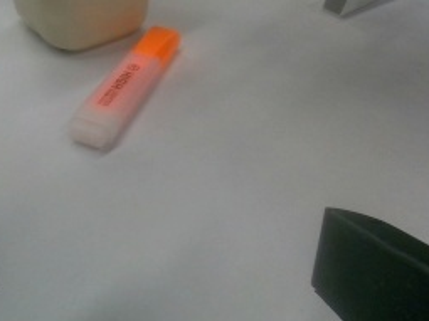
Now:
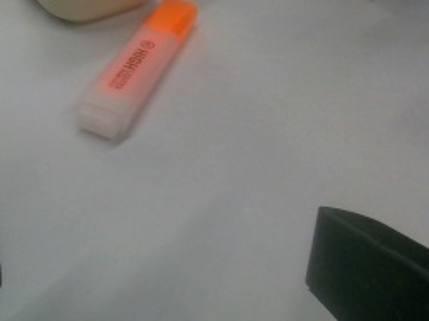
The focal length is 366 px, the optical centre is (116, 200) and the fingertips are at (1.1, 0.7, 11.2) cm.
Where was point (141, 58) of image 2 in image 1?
[127, 79]
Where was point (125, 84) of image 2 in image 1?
[112, 102]
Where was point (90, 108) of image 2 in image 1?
[81, 122]
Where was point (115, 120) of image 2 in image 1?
[103, 132]
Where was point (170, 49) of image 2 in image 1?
[154, 70]
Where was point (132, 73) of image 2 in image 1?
[118, 92]
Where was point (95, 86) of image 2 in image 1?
[86, 104]
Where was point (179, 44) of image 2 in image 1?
[162, 66]
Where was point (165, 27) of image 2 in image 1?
[149, 52]
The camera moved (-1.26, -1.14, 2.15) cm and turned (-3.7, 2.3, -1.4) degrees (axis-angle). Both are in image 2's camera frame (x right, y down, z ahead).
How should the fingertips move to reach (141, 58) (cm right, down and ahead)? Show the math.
Same point in image 1: (127, 79)
Lens distortion: small
With the camera's turn undone = (127, 79) rotated by (3.7, -2.3, 1.4) degrees = (116, 52)
Disparity in x = 116 - 141 = -25 px
Pixels from centre = 116 - 116 = 0 px
Depth = (focal length · move right - pixels from centre · move ahead) / disparity = (366 · (-1.26) - 0 · 2.15) / (-25) = (-461.16 - 0) / (-25) = -461.16 / (-25) = 18.4 cm
Right of the camera = (x - centre x) · depth / focal length = (141 - 116) · 18.4 / 366 = 1.3 cm
Down from the camera = (y - centre y) · depth / focal length = (58 - 200) · 18.4 / 366 = -7.1 cm
From the fingertips = (right, down, depth) - fingertips = (1.3, -7.1, 18.4) - (1.1, 0.7, 11.2) = (0.2, -7.8, 7.2) cm
Between the fingers? no
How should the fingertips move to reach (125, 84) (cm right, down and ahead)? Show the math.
Same point in image 1: (112, 102)
Lens distortion: small
With the camera's turn undone = (112, 102) rotated by (3.7, -2.3, 1.4) degrees = (100, 76)
Disparity in x = 100 - 125 = -25 px
Pixels from centre = 100 - 116 = -16 px
Depth = (focal length · move right - pixels from centre · move ahead) / disparity = (366 · (-1.26) - (-16) · 2.15) / (-25) = (-461.16 - (-34.4)) / (-25) = -426.76 / (-25) = 17.1 cm
Right of the camera = (x - centre x) · depth / focal length = (125 - 116) · 17.1 / 366 = 0.4 cm
Down from the camera = (y - centre y) · depth / focal length = (84 - 200) · 17.1 / 366 = -5.4 cm
From the fingertips = (right, down, depth) - fingertips = (0.4, -5.4, 17.1) - (1.1, 0.7, 11.2) = (-0.7, -6.1, 5.9) cm
Between the fingers? no
